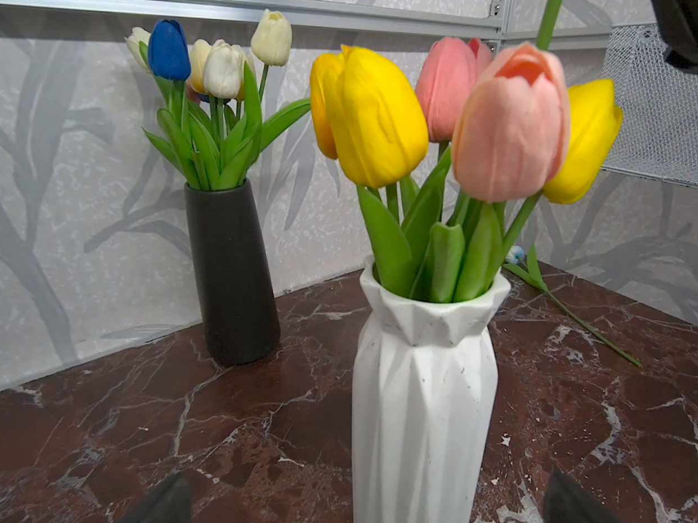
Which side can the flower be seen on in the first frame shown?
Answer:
right
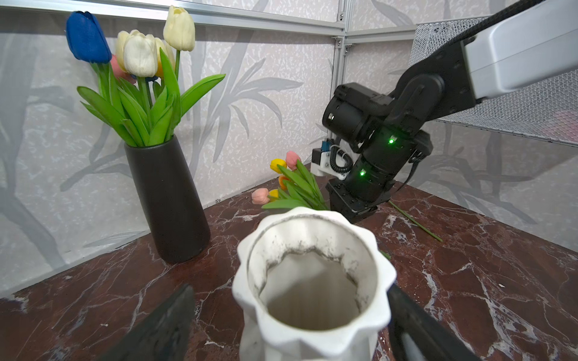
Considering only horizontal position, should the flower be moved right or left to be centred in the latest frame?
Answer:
right
